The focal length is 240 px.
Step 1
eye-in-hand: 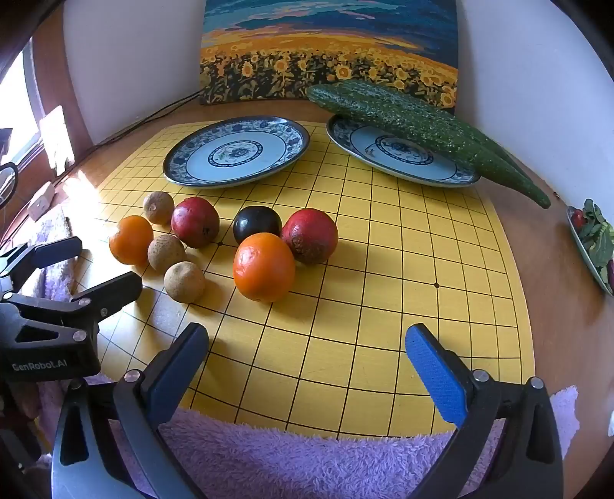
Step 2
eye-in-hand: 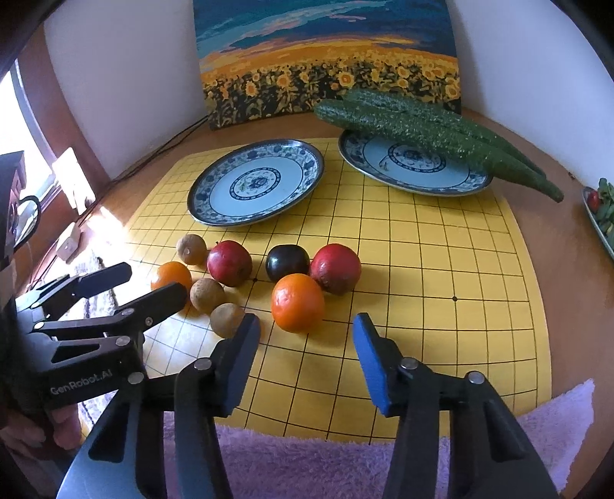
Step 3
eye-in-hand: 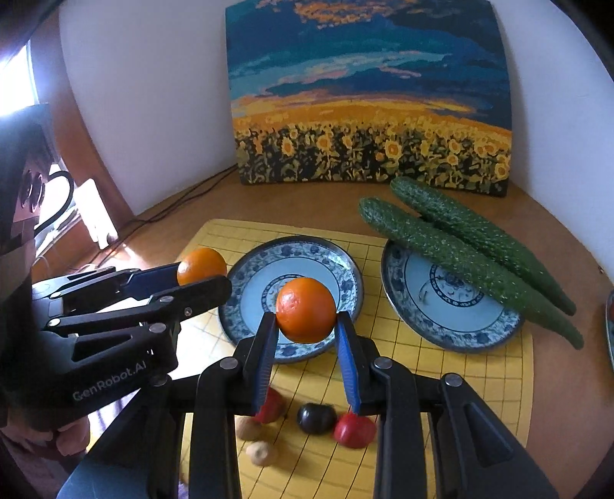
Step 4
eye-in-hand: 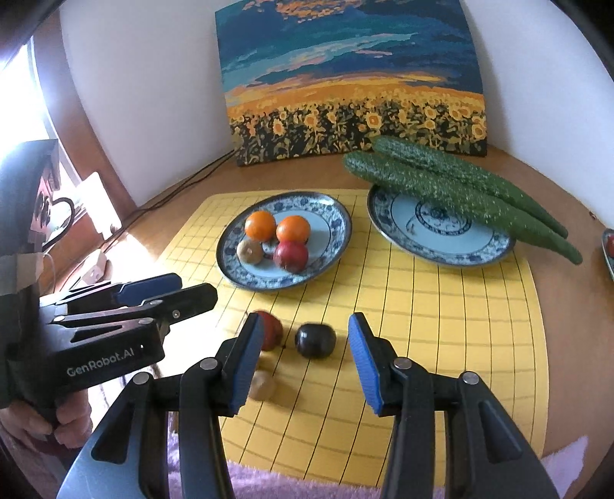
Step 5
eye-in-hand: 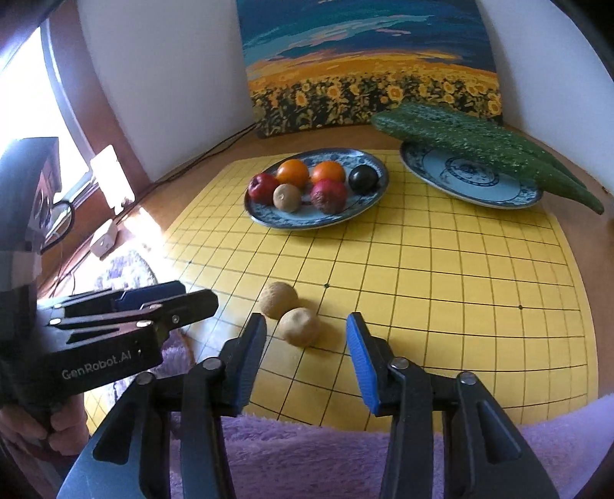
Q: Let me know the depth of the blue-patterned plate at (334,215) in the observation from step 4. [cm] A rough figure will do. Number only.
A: 26
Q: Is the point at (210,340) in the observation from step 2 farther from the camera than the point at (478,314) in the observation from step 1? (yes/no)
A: Yes
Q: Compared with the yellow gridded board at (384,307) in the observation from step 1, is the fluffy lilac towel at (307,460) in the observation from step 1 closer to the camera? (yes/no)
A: Yes
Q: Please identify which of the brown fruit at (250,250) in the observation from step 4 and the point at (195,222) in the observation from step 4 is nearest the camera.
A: brown fruit at (250,250) in the observation from step 4
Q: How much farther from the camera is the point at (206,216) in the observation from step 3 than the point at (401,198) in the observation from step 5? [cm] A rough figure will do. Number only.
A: 17
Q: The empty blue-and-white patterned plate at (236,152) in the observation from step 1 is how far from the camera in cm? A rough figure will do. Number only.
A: 21
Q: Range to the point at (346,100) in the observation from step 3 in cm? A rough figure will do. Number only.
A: 30
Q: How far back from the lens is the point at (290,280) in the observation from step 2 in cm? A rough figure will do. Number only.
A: 13
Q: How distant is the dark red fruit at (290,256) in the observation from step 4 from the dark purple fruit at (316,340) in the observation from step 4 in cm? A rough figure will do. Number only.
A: 8
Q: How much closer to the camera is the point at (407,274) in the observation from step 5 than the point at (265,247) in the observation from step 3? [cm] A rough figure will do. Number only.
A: 12
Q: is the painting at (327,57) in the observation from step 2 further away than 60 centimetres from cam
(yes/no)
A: No
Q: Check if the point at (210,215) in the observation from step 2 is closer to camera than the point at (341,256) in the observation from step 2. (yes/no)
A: No
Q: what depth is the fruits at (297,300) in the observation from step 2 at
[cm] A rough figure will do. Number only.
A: 12
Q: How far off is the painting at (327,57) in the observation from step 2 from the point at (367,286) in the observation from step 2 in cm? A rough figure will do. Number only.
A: 39
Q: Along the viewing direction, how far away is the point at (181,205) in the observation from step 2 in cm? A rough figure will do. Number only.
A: 25
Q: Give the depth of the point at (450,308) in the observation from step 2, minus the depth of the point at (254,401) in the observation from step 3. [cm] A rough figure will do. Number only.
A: 7
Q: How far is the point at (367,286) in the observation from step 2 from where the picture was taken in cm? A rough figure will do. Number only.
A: 15
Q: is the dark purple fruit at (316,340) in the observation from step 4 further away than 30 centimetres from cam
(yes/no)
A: No
